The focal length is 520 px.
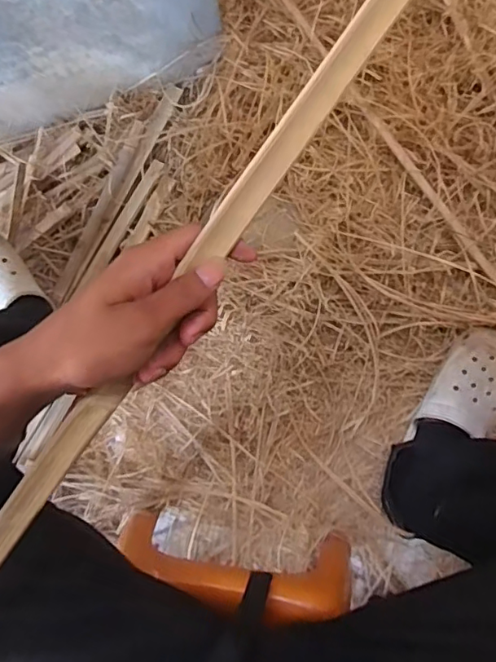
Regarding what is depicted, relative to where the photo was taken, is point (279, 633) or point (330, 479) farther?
point (330, 479)

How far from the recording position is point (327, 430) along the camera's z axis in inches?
32.25

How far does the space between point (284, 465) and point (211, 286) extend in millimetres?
556

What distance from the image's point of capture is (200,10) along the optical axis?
27.10 inches

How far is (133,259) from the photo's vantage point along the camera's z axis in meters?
0.298

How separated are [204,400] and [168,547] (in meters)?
0.215

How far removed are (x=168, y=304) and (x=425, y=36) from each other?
71.3cm

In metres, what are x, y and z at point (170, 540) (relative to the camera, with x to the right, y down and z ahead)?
(-0.113, 0.295, 0.844)

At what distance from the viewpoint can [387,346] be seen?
2.614ft

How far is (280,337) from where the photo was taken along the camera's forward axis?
0.797m

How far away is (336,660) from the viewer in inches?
21.15

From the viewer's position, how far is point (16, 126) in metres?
0.823

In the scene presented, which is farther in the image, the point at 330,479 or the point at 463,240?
the point at 330,479

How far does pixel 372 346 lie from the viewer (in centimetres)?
77.5

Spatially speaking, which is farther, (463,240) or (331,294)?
(331,294)

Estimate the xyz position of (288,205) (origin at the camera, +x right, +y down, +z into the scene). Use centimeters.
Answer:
(6.5, -20.5, 80.0)

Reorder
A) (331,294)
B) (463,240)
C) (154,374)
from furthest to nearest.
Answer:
(331,294)
(463,240)
(154,374)

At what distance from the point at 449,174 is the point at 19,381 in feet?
2.078

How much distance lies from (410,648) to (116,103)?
2.670ft

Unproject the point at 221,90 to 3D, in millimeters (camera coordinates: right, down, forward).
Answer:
(-40, -379, 758)

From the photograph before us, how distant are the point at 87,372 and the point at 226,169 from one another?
57.6 cm

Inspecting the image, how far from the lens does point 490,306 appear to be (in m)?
0.695

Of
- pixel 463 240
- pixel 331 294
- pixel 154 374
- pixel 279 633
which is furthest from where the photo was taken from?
pixel 331 294
